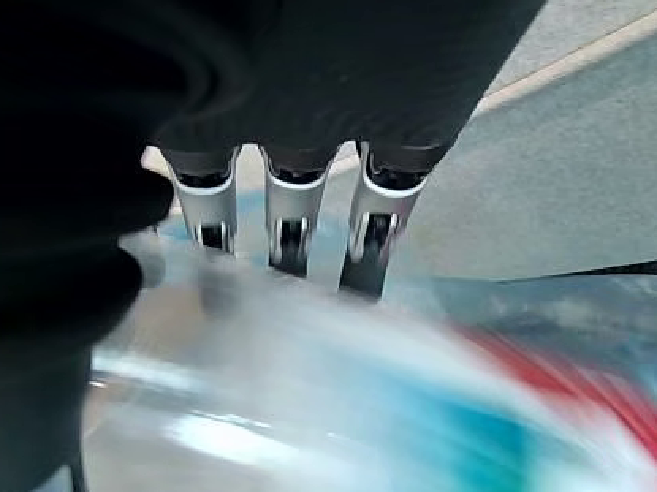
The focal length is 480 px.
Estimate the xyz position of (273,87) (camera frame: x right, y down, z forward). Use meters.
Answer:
(-0.008, -0.021, 0.067)

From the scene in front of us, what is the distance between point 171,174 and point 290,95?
55 mm

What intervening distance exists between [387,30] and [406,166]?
0.06 m

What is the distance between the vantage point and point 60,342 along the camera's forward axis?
55 mm

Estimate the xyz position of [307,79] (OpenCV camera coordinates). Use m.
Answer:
(-0.003, -0.022, 0.067)

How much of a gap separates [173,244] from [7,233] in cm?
7.6

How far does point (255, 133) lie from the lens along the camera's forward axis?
3.01 inches

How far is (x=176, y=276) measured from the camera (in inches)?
4.74

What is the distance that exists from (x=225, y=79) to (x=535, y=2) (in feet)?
0.13

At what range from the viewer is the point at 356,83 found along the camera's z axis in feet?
0.23

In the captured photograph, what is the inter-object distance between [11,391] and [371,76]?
2.41 inches

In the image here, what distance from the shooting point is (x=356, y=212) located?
0.14 metres

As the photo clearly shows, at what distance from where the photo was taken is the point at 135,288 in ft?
0.21

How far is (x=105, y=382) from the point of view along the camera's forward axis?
0.335ft

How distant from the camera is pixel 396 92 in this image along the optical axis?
0.238 ft

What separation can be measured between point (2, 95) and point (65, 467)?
0.169 ft

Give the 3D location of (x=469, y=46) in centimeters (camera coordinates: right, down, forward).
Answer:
(1.7, -2.5, 6.8)

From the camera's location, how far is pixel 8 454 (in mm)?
55
